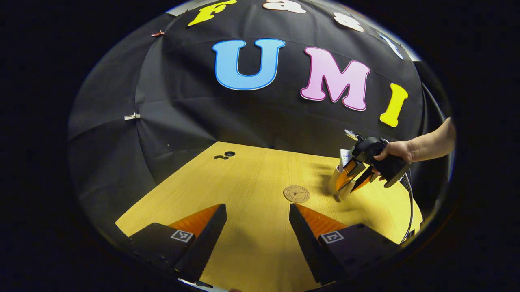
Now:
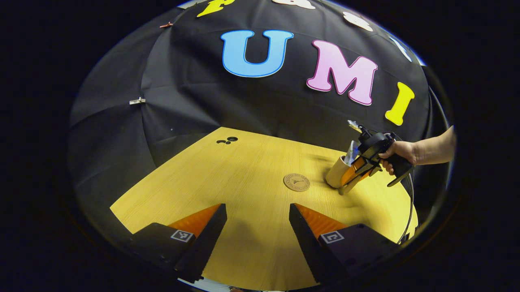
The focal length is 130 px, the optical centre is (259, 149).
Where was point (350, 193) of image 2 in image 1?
[349, 198]
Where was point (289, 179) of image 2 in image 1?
[289, 192]
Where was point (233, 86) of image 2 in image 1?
[227, 100]
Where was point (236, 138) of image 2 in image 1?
[234, 153]
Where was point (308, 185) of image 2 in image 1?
[309, 196]
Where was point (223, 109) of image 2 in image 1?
[219, 123]
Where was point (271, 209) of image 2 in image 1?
[274, 222]
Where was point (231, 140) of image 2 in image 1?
[229, 155]
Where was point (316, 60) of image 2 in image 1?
[309, 69]
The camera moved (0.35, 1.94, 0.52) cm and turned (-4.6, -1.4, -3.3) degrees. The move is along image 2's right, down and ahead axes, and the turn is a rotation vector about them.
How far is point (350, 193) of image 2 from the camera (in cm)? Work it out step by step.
Same point in image 1: (349, 198)
Lens distortion: too large to triangulate
Depth ≈ 36.9 cm
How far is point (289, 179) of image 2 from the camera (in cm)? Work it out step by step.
Same point in image 1: (289, 192)
Lens distortion: too large to triangulate
Depth ≈ 40.7 cm
